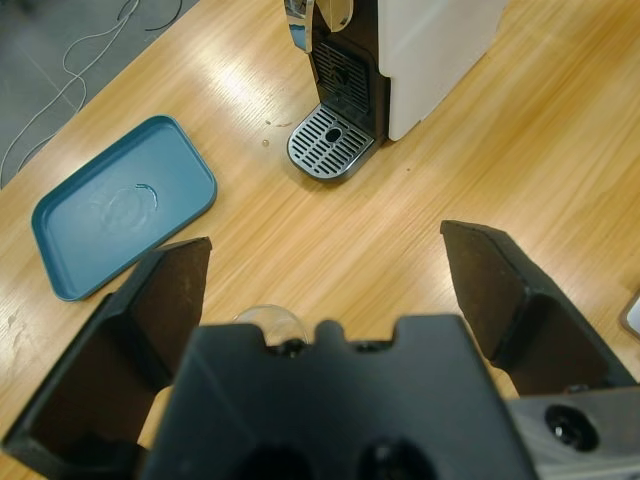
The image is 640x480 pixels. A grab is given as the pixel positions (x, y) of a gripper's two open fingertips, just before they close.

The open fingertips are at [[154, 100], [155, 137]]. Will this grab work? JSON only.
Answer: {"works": false, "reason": "off_balance"}

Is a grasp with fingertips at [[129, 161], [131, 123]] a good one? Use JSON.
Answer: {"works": true}

